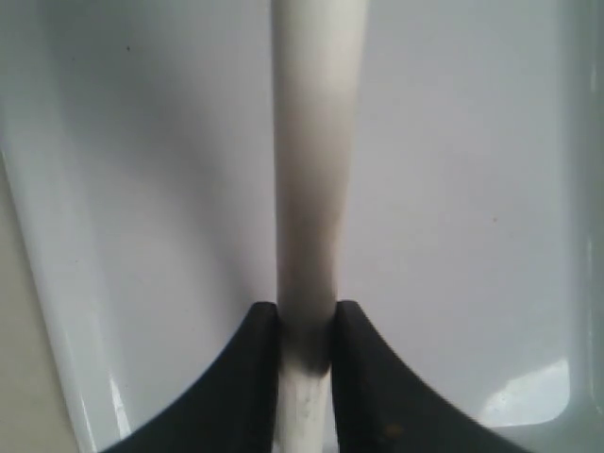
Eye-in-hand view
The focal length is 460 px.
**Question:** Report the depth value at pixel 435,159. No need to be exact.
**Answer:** 6 in

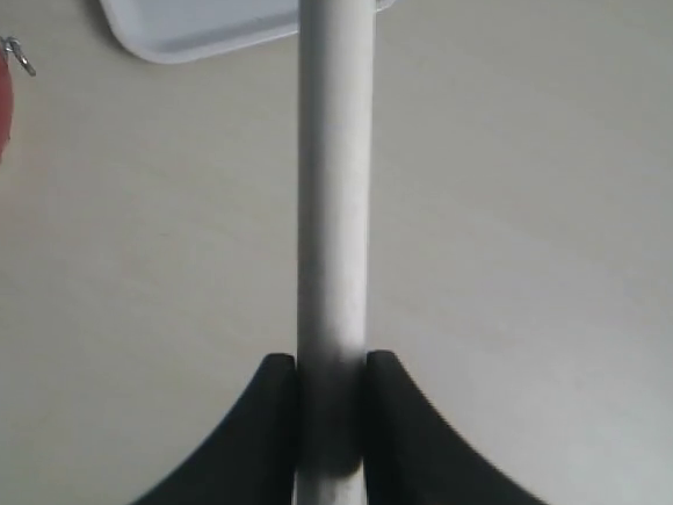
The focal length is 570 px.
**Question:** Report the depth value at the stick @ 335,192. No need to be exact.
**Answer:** 4 in

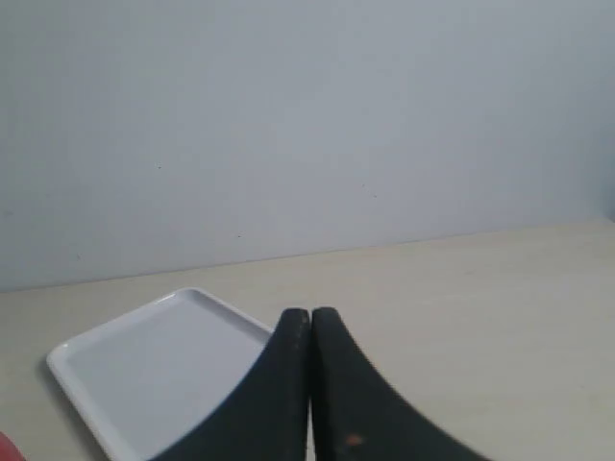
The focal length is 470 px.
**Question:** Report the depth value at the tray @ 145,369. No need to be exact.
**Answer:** 19 in

